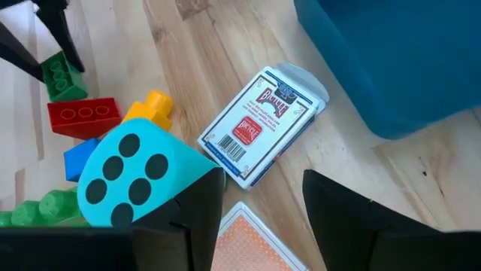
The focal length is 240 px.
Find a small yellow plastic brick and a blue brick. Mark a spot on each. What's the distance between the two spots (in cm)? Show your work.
Small yellow plastic brick: at (152, 110), depth: about 23.7 cm
Blue brick: at (76, 155), depth: about 24.2 cm
Offset across the image: about 9.1 cm
Depth offset = 24.2 - 23.7 = 0.5 cm
Distance = sqrt(offset across the image^2 + depth offset^2) = sqrt(9.1^2 + 0.5^2) = 9.1 cm
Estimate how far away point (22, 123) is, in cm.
32.2
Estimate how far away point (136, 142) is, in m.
0.168
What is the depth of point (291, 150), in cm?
22.0
